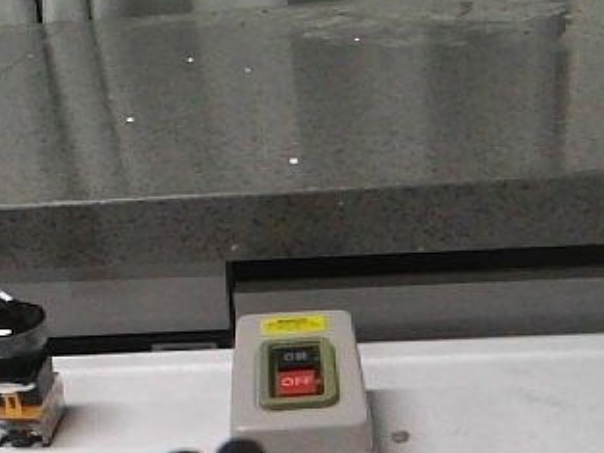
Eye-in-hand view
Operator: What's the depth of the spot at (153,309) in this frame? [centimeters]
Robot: 54 centimeters
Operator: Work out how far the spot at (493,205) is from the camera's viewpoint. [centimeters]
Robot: 50 centimeters
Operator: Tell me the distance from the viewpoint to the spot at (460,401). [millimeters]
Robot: 481 millimeters
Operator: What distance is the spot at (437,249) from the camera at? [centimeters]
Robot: 51 centimeters
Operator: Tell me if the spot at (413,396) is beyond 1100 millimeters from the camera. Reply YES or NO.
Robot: NO
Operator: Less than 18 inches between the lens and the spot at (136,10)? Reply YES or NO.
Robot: NO
